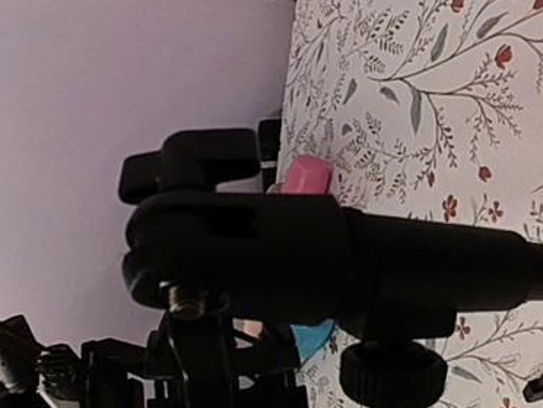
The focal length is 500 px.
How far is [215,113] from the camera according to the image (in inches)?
29.18

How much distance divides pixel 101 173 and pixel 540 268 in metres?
0.671

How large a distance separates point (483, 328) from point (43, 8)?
0.716 meters

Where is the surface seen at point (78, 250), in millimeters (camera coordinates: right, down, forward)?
(-280, 62, 681)

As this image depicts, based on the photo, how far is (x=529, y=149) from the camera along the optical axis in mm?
247

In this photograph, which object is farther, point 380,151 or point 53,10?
point 53,10

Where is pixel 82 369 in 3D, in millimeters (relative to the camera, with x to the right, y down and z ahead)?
(-173, 142, 409)

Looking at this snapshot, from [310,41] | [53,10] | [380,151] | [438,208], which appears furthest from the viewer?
[53,10]

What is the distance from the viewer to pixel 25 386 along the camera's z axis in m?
0.406

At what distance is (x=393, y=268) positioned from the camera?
8.5 cm

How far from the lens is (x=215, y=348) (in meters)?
0.093

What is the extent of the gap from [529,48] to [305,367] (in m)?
0.399

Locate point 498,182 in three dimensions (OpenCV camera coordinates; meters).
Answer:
(0.131, -0.015, 0.269)

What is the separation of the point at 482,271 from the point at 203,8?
2.400 feet

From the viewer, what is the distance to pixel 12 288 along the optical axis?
65.1 cm

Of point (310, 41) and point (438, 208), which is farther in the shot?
point (310, 41)

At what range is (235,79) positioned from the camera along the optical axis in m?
0.749

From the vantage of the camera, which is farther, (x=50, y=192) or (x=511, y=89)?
(x=50, y=192)

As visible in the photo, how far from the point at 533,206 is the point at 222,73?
0.583m

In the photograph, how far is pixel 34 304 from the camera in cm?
66.0

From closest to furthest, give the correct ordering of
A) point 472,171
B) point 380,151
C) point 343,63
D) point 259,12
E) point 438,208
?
point 472,171
point 438,208
point 380,151
point 343,63
point 259,12

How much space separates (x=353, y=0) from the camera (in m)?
0.498

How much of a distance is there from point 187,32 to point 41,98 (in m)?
0.236
